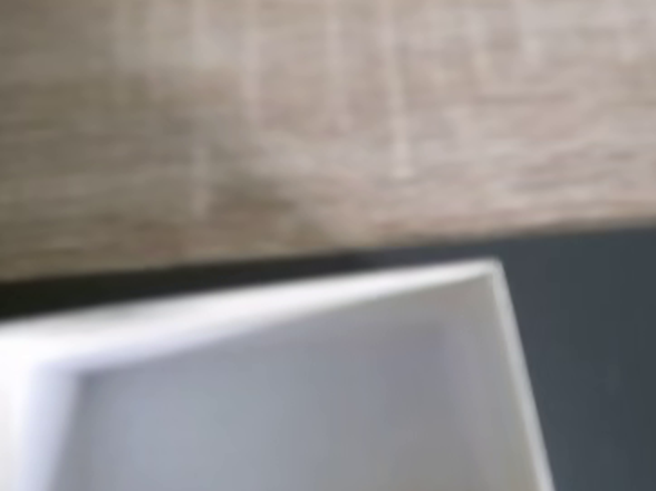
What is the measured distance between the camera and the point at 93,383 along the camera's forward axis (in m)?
0.406

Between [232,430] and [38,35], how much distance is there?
225mm

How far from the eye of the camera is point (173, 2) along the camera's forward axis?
488 millimetres

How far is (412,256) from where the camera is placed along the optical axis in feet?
1.395

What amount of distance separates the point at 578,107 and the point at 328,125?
0.119 meters

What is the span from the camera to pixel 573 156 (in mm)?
443

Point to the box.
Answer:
(250,327)

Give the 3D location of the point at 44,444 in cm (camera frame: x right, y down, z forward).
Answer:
(-10.7, 7.6, 37.5)

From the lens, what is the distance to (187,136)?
1.508 ft

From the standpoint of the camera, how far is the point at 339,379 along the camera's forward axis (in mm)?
406

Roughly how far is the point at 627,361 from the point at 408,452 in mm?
100

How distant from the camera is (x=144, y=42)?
1.575 feet

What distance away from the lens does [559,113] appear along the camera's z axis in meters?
0.452

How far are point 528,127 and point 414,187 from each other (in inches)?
2.45

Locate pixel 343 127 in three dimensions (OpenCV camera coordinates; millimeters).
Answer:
(7, -56, 457)
